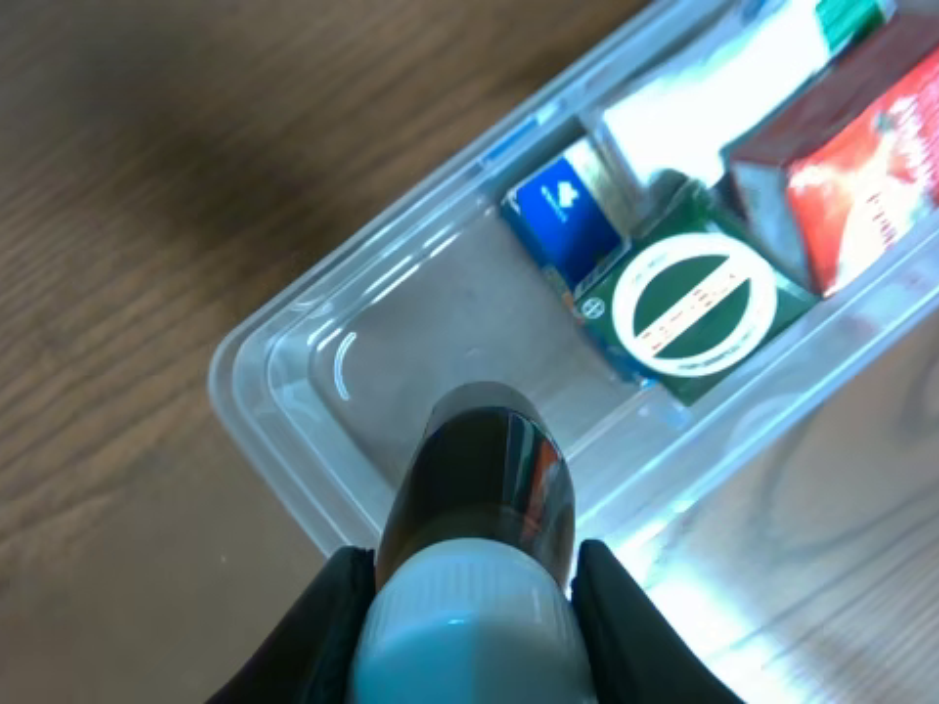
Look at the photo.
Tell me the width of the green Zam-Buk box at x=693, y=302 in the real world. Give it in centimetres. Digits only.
6.5
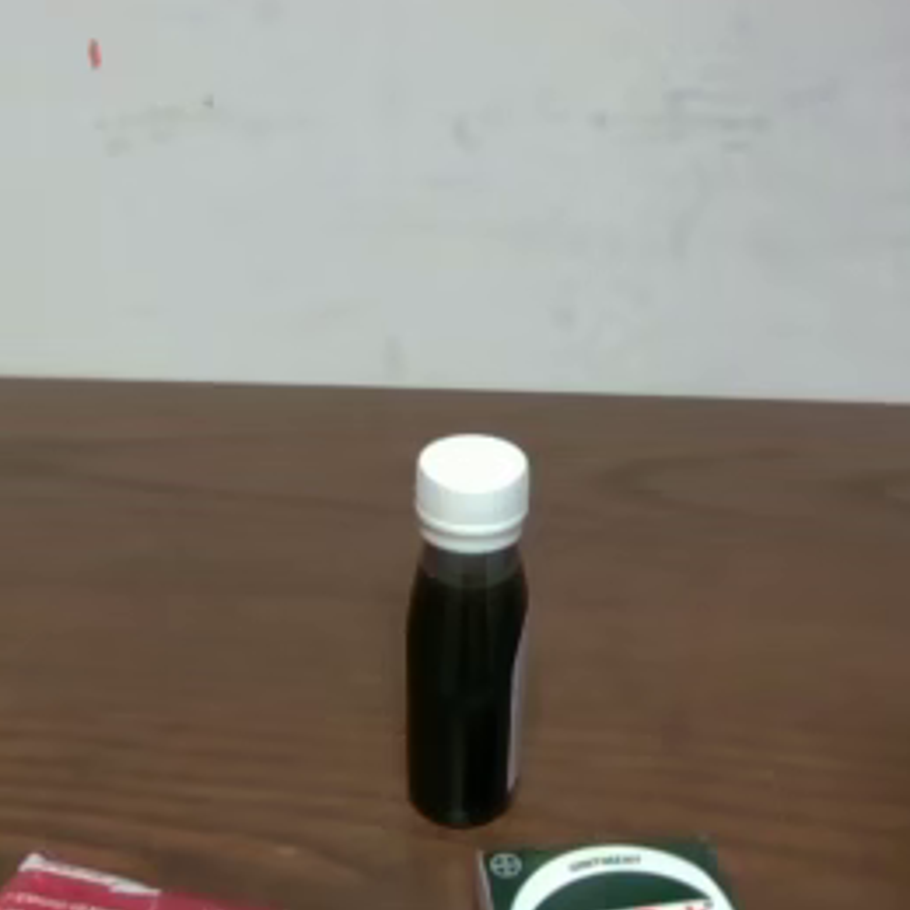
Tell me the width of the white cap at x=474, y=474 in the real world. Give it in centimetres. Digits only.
2.8
